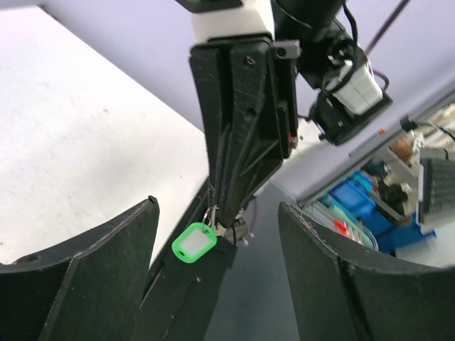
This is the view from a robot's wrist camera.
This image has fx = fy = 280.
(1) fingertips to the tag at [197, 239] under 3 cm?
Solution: Nope
